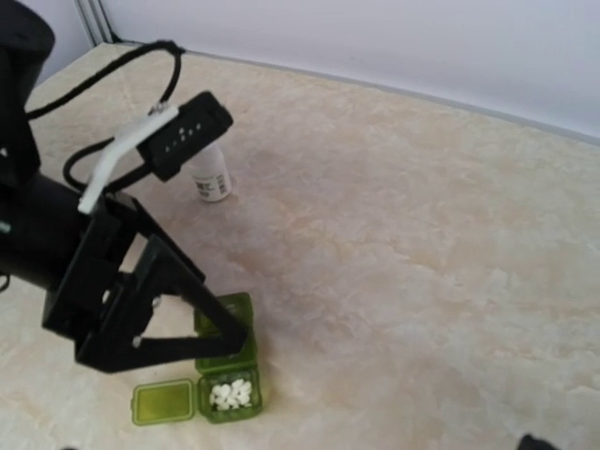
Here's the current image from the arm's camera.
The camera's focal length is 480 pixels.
1. What's the range from the camera to point [127, 161]? (in cm) Number only.
50.6
2. What distance separates point [487, 248] from the camera? (in cm) Number only.
36.3
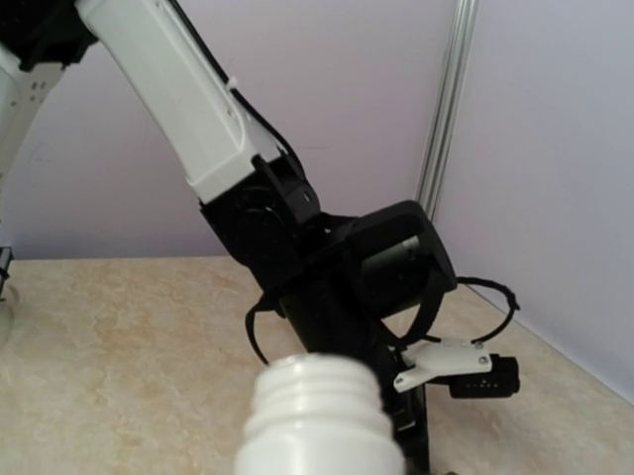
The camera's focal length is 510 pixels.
3. What's the range from the camera to point [411, 192]? (in cm) Number only.
98.8
4. What distance separates point [115, 450] from the camera? (in cm) Number only.
38.8
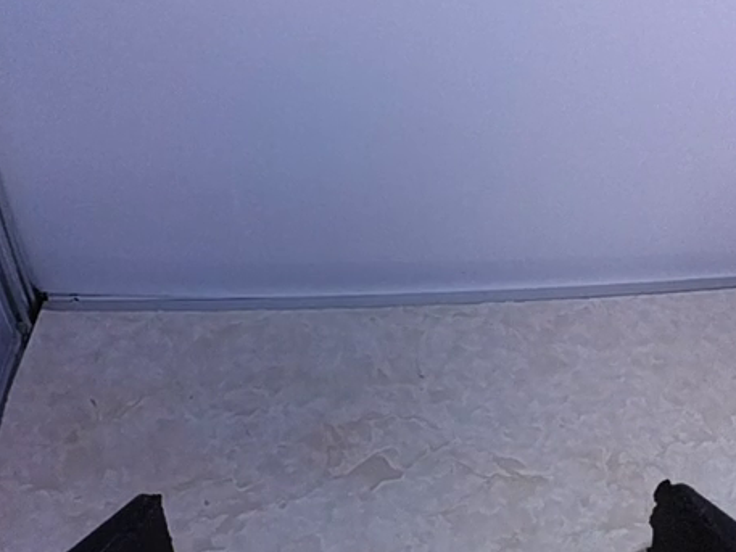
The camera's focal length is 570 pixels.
5. What's the range from the camera to point [342, 356]? (in cm) Number only.
53.6
6. What distance separates point [566, 451] from the camera? (in cm) Number only.
46.4
